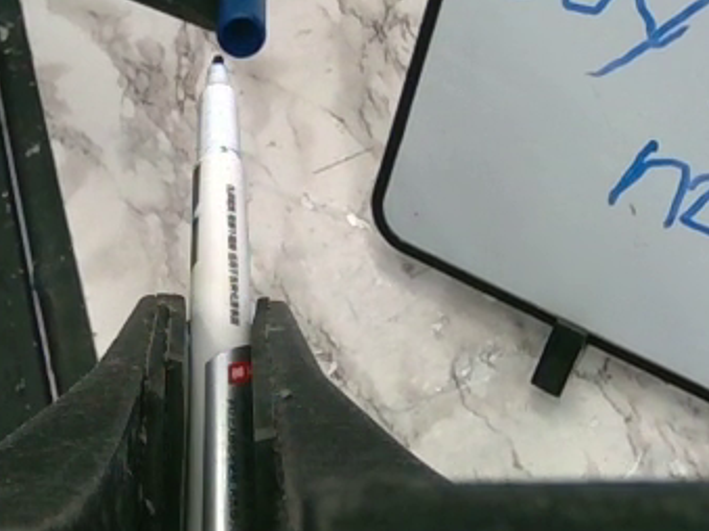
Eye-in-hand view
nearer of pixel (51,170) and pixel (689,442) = pixel (689,442)
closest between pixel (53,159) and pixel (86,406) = pixel (86,406)
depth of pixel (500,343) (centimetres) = 40.3
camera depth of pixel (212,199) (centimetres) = 15.9
